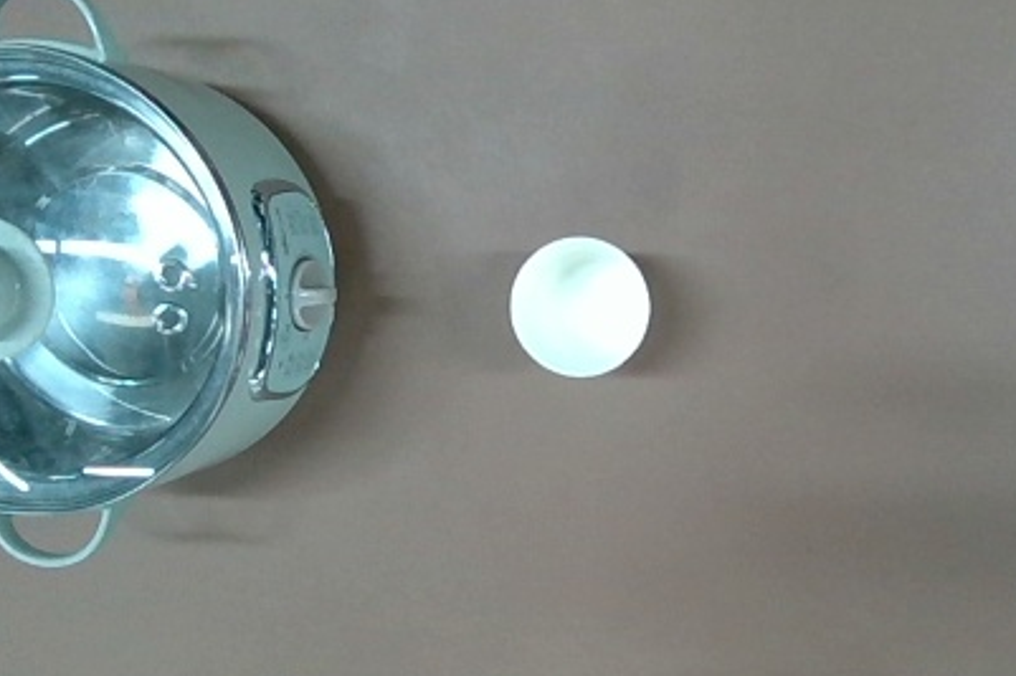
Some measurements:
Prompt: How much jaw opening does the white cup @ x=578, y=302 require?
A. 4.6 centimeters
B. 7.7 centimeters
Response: B

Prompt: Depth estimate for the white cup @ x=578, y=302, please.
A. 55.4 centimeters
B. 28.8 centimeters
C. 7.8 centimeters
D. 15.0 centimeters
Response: A

